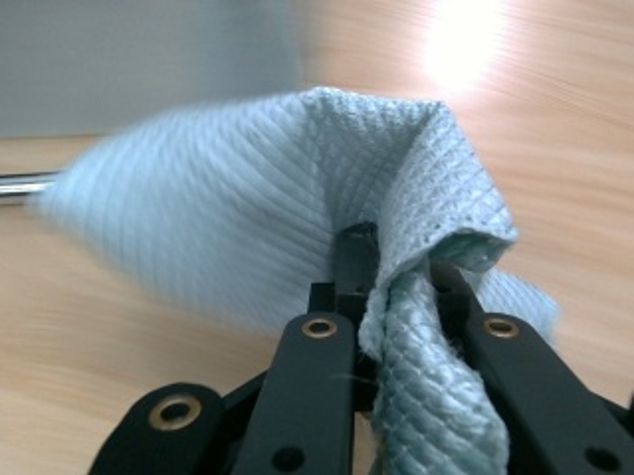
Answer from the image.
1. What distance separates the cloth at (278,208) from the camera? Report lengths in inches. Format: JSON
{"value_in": 4}
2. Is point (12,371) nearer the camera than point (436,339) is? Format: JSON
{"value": false}
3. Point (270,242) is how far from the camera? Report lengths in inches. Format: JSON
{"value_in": 5}
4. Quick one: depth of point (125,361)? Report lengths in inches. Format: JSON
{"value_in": 5}
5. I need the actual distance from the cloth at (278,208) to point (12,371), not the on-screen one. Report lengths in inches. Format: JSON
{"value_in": 3}
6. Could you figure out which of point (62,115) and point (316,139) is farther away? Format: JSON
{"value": "point (62,115)"}
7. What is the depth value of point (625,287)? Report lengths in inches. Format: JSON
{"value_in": 6}
